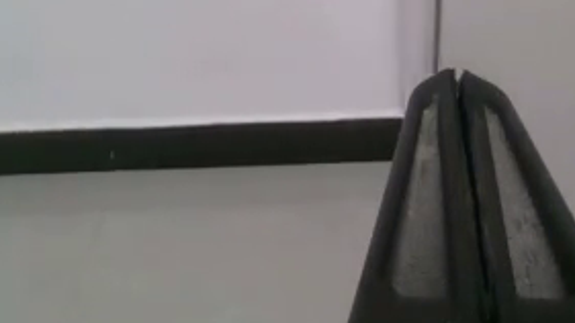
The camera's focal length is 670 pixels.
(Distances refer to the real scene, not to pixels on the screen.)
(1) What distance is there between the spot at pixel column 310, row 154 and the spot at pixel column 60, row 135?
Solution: 27.7 cm
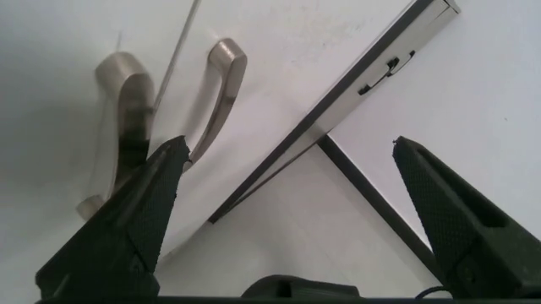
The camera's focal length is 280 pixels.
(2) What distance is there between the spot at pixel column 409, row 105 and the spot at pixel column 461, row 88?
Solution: 17.2 cm
